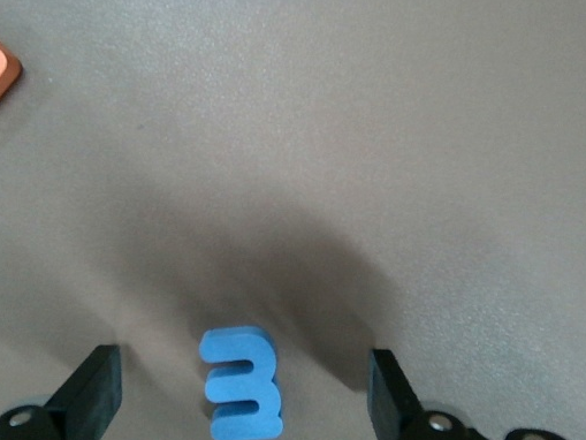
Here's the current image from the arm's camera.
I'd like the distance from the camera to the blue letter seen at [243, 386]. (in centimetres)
14.7 centimetres

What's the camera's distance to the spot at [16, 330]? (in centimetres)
14.8 centimetres

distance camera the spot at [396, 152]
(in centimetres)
14.6 centimetres

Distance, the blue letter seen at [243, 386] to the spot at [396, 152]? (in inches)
3.6 inches

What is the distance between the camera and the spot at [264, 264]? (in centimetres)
14.9 centimetres

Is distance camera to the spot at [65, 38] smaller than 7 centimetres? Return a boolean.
False

